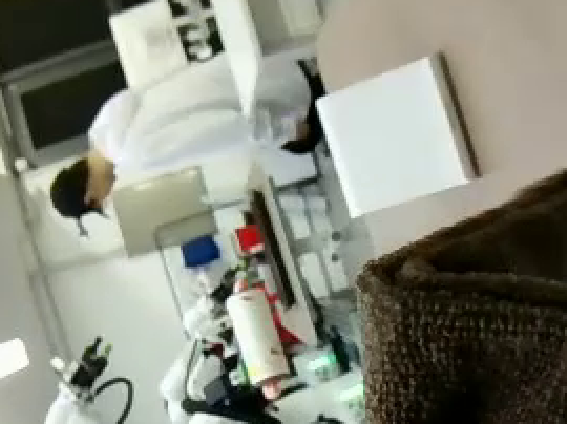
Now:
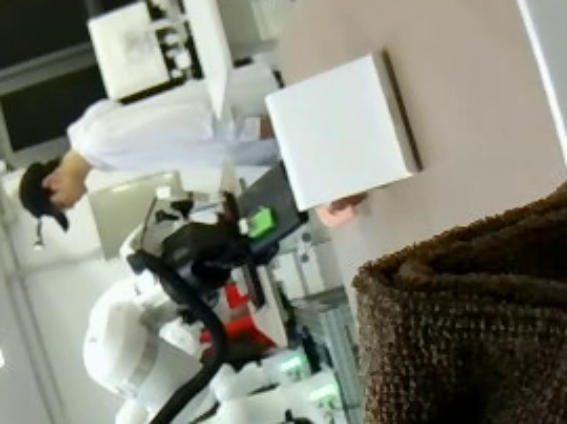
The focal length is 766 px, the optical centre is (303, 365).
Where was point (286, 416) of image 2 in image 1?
[319, 417]
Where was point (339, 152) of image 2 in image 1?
[393, 159]
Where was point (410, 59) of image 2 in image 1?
[469, 65]
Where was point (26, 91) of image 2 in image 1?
[47, 88]
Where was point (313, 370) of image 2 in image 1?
[343, 370]
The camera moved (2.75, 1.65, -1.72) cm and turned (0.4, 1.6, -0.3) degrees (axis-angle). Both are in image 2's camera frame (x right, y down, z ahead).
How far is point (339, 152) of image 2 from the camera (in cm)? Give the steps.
In image 1: (393, 159)
Lens distortion: too large to triangulate
Estimated depth ≈ 62.6 cm
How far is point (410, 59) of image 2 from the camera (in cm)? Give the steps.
In image 1: (469, 65)
Lens distortion: too large to triangulate
Estimated depth ≈ 54.0 cm
